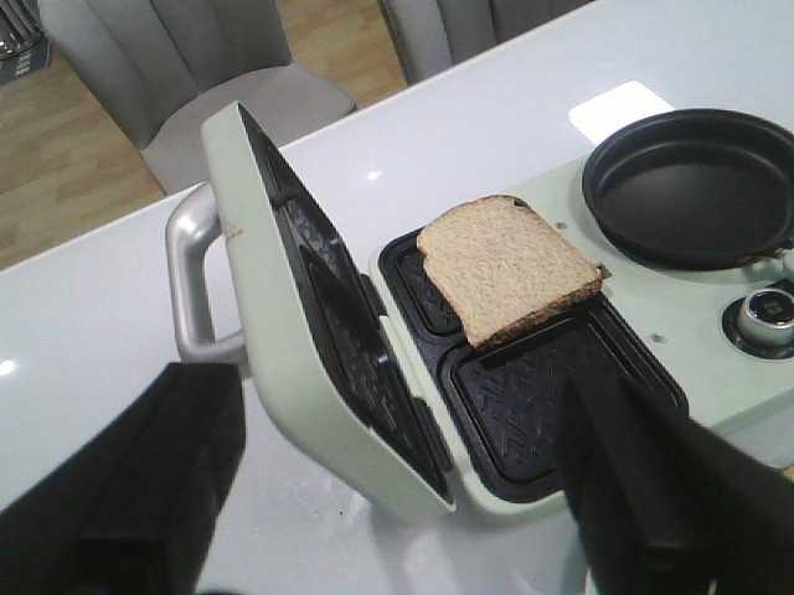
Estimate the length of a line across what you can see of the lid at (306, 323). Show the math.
True size ≈ 24.9 cm
Opposite edges: (212, 118), (394, 513)
Size in the image = √((394 - 212)² + (513 - 118)²) = 435 px
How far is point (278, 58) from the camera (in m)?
1.524
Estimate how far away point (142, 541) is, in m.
0.067
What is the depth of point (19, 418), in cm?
57.6
